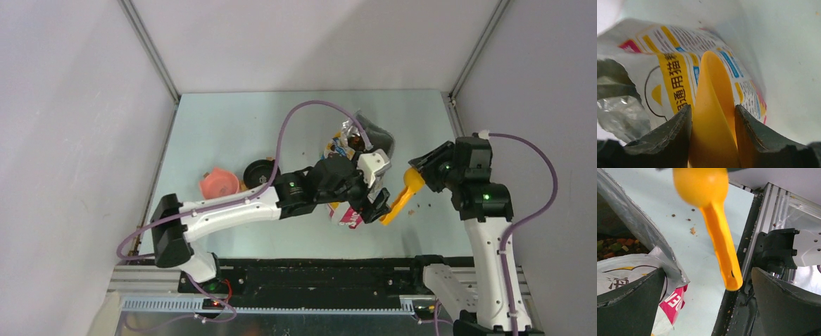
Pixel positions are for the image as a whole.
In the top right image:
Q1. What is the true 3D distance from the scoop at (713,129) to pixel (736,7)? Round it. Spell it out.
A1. thirty-six centimetres

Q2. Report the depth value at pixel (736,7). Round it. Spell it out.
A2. forty centimetres

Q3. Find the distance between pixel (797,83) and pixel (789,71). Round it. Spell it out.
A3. three centimetres

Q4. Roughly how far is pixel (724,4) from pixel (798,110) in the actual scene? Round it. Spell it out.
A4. twenty-eight centimetres

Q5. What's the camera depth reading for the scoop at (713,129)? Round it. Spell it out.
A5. ten centimetres

